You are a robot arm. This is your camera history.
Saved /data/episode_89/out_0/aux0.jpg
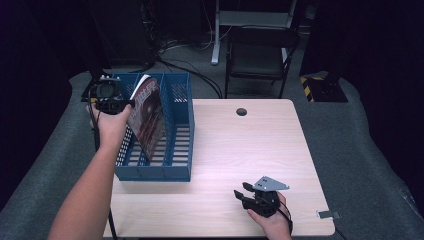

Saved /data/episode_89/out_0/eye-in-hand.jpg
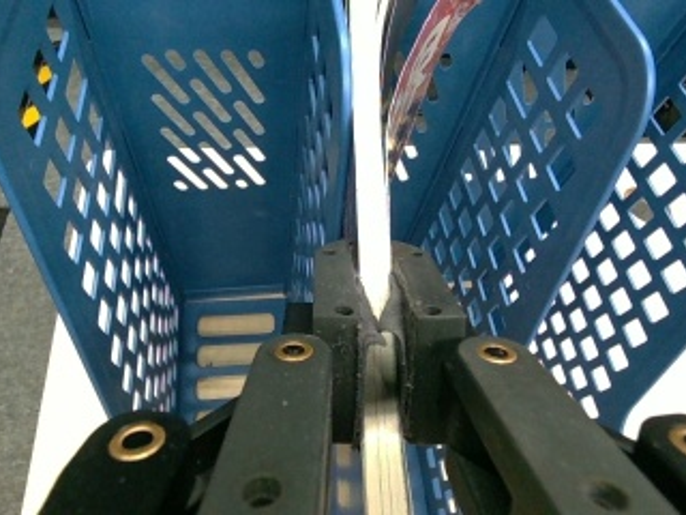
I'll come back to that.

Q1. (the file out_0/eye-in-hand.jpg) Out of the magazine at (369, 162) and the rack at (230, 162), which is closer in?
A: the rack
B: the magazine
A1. B

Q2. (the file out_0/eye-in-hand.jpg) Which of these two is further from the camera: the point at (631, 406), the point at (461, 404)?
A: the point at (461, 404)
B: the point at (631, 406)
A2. B

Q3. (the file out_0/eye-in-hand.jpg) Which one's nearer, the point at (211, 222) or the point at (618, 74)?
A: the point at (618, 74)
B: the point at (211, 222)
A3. A

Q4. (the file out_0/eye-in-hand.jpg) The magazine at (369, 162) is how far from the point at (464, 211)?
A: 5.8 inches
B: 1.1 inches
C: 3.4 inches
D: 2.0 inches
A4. A

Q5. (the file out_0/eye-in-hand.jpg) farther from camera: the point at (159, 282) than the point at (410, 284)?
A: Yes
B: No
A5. A

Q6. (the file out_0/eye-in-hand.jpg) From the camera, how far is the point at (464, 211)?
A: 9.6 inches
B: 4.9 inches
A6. A

